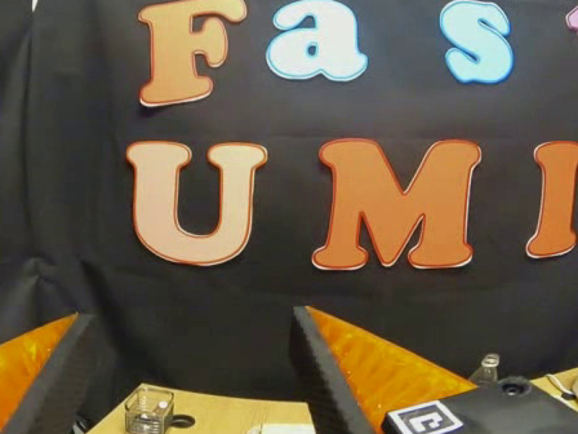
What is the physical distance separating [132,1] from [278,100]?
1.579ft

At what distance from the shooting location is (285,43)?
81.5 cm

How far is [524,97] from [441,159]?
0.27 meters

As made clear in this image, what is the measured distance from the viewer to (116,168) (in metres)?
0.88

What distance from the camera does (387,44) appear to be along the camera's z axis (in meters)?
0.80

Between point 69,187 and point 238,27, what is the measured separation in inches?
23.24

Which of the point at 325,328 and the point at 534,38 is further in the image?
the point at 534,38

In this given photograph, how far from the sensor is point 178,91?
843 millimetres

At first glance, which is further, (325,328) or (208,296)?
(208,296)

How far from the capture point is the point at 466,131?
31.55 inches

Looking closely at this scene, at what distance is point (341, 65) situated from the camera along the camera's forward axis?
809 millimetres

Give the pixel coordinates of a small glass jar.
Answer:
[149,415]

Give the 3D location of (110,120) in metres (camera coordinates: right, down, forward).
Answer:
(-0.412, -0.247, 0.865)

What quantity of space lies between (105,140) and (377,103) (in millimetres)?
620

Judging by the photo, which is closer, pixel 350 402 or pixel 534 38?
pixel 350 402

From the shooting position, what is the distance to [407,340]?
33.18 inches

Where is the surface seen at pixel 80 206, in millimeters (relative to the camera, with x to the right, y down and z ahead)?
(-491, -15, 894)

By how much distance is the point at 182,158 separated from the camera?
2.792 ft
